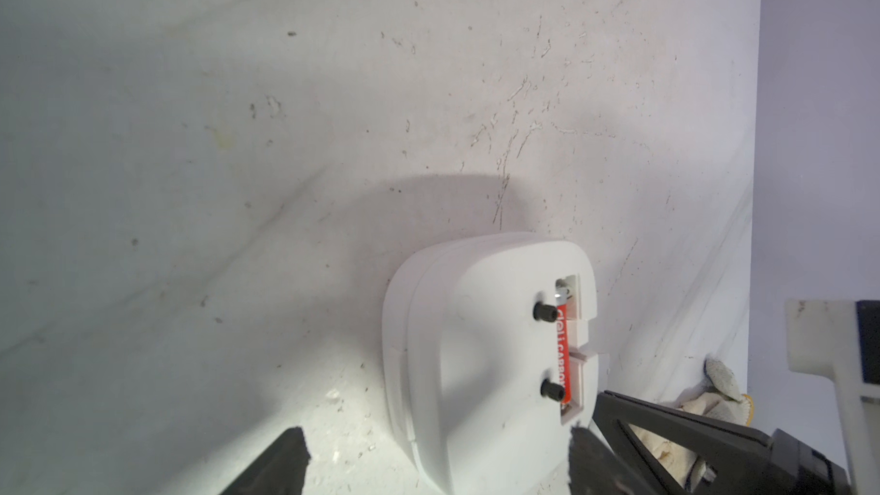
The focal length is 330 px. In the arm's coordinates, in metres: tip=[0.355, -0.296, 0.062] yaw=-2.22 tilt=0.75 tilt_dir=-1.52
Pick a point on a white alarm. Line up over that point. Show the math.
White alarm: pixel (485, 368)
Where the gripper would land: (428, 436)
Gap right in the picture ~ 0.019 m
Gap up in the picture ~ 0.017 m
Picture right, in the arm's axes = (cos(yaw), sin(yaw)) = (cos(-2.22), sin(-2.22)) = (-0.605, -0.797)
Picture up, in the arm's axes = (-sin(yaw), cos(yaw)) = (0.797, -0.605)
Move = gap right * picture right + gap up * picture up = 0.019 * (-0.605, -0.797) + 0.017 * (0.797, -0.605) = (0.002, -0.025) m
Goal = tip + move = (0.355, -0.296) + (0.002, -0.025) = (0.357, -0.321) m
Distance to move = sqrt(0.002**2 + (-0.025)**2) = 0.025 m
Lined up to begin with (within 0.02 m)? 0.025 >= 0.02, so no
